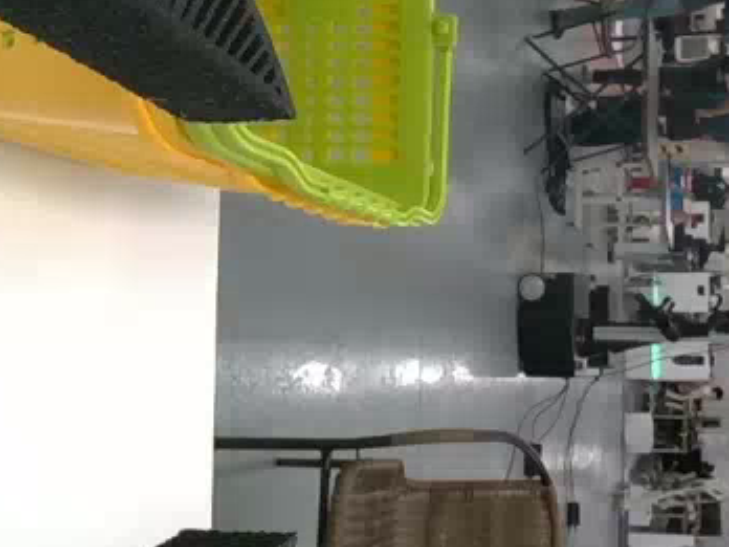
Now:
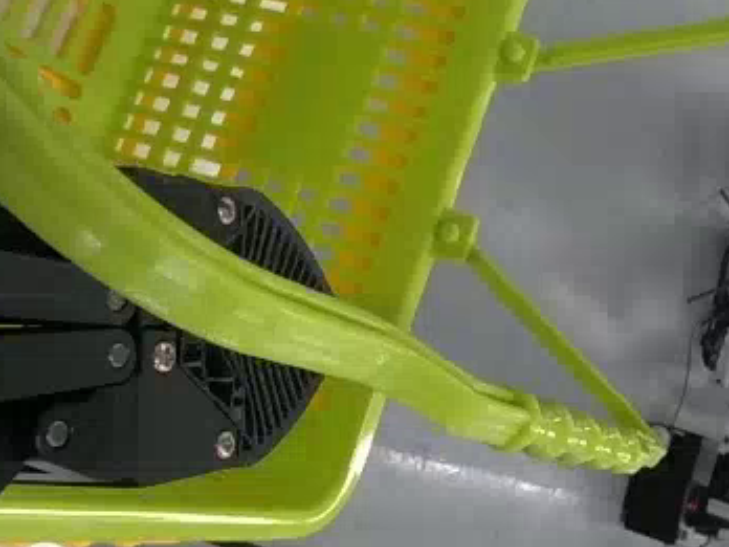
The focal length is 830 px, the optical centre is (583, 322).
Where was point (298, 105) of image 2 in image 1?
out of view
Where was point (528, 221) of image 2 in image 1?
hidden
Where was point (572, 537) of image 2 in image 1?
[484, 393]
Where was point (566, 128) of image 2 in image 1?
hidden
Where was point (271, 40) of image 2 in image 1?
out of view
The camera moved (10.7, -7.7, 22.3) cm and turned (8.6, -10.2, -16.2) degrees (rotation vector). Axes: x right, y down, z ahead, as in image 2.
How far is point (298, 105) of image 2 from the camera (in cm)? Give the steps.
Same point in image 1: out of view, so can't triangulate
Estimated depth: about 37.1 cm
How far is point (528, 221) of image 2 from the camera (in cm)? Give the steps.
Same point in image 1: hidden, so can't triangulate
Estimated depth: about 256.1 cm
